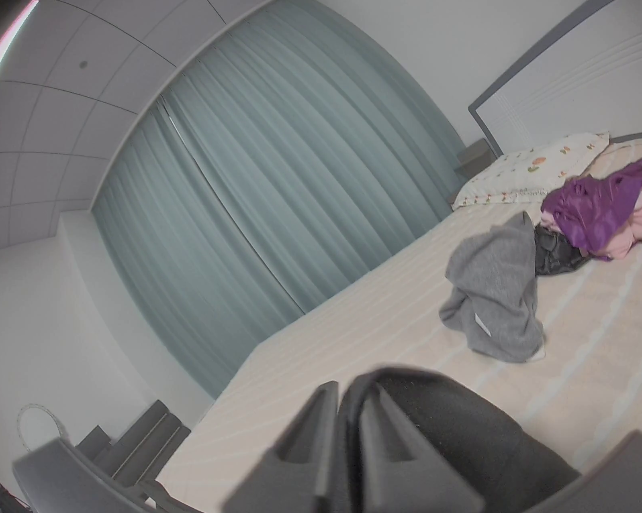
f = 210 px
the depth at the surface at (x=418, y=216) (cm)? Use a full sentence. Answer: The depth of the surface at (x=418, y=216) is 133.0 cm.
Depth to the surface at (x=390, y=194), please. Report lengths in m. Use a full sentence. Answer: The range from the camera to the surface at (x=390, y=194) is 1.339 m.
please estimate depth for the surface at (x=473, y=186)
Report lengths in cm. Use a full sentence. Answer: Along the camera's viewing axis, the surface at (x=473, y=186) is 81.7 cm out.
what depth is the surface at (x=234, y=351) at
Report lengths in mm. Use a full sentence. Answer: The surface at (x=234, y=351) is at a depth of 1737 mm.
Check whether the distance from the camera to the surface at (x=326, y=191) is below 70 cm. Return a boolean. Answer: false
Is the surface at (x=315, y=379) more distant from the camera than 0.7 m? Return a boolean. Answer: false
